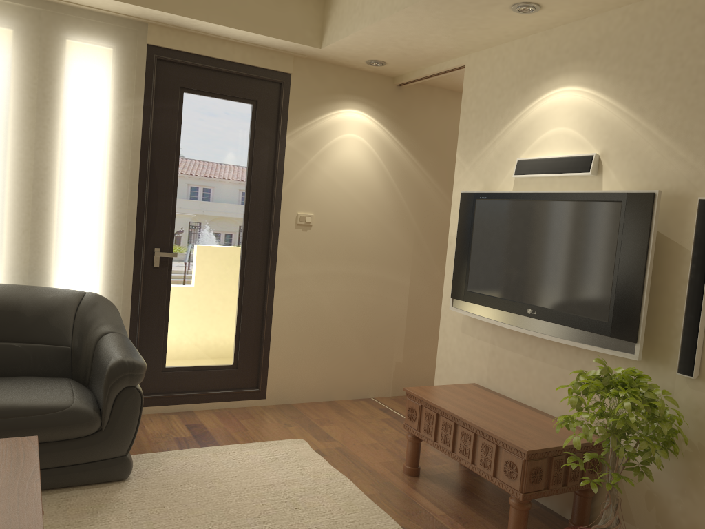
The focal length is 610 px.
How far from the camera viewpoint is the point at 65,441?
2995 millimetres

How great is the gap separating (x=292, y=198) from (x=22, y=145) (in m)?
1.78

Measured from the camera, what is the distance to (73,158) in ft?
12.5

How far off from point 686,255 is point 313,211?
2.66 meters

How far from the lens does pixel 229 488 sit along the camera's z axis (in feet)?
10.4

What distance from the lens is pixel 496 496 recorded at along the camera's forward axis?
3.37 metres

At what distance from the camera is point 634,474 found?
256 cm

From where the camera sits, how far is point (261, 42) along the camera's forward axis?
13.7 ft

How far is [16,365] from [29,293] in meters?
0.41

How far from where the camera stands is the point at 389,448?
394 cm

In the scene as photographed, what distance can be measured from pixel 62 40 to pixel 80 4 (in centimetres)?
24

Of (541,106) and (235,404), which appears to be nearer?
(541,106)

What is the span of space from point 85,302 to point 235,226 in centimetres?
117

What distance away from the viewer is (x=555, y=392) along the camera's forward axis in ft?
10.7

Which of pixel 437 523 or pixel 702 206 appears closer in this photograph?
pixel 702 206

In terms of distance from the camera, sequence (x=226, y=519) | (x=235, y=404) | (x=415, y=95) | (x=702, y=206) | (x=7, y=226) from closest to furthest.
(x=702, y=206), (x=226, y=519), (x=7, y=226), (x=235, y=404), (x=415, y=95)

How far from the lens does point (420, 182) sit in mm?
5068

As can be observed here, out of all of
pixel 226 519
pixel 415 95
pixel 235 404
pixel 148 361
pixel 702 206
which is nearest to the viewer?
pixel 702 206

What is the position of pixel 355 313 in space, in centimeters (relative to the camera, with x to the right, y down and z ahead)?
(2, 40, 490)

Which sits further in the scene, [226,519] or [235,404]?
[235,404]

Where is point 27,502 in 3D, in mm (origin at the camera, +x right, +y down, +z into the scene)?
(-1011, 739, 1897)

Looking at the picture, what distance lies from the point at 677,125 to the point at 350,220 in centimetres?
255

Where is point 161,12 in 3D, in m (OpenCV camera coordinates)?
(-1.16, -1.53, 3.72)
